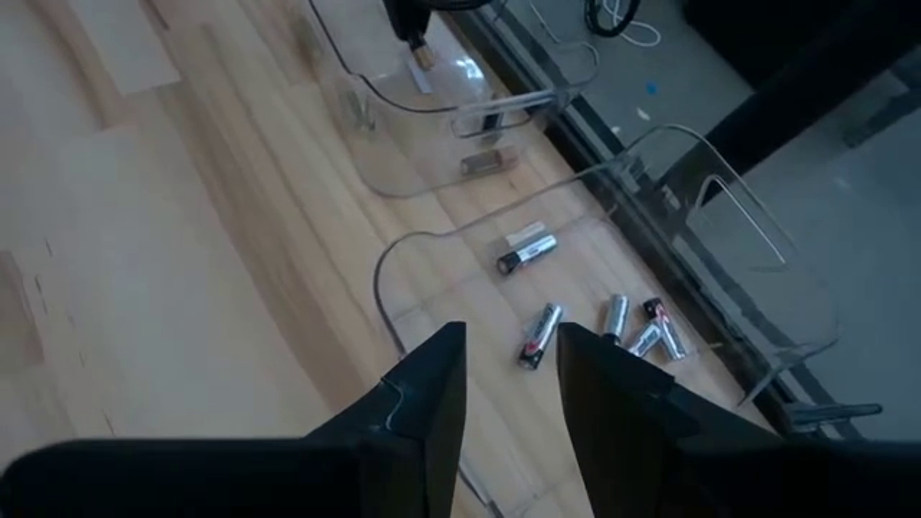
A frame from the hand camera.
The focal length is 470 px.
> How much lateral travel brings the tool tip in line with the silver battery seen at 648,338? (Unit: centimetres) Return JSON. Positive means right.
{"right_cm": 12.7}
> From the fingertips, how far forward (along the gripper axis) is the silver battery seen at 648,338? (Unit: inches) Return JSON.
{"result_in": 8.3}
